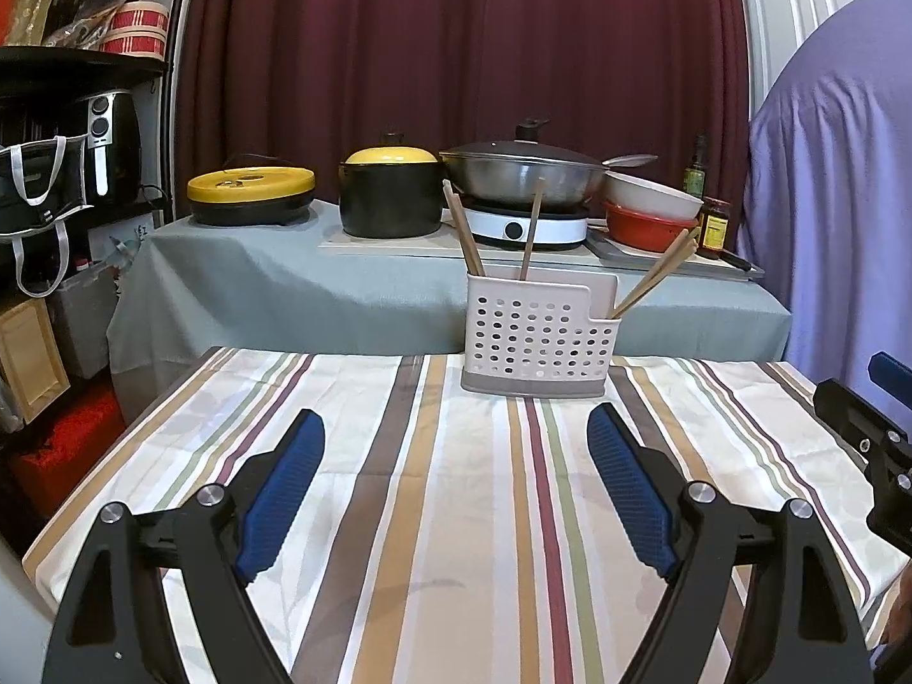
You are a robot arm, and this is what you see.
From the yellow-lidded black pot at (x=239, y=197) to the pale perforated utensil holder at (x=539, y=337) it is 59.1 cm.
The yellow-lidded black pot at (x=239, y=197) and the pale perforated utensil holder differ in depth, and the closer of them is the pale perforated utensil holder.
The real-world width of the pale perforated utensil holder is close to 17.8 cm.
